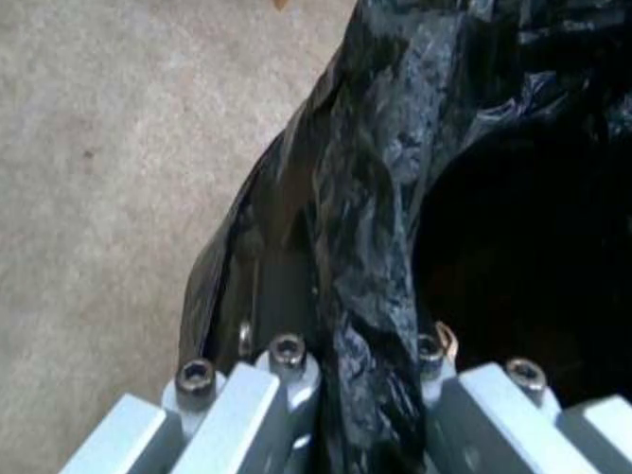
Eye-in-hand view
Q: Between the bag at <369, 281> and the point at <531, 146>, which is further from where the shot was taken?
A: point at <531, 146>
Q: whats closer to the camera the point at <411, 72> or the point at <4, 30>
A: point at <411, 72>
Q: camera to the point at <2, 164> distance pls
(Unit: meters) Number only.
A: 0.432
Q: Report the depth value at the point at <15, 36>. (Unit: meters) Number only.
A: 0.494
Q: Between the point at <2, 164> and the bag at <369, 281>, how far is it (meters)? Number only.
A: 0.471
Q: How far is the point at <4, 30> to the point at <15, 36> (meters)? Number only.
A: 0.012
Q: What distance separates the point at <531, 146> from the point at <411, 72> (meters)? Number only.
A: 0.122
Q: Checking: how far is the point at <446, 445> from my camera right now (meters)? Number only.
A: 0.088
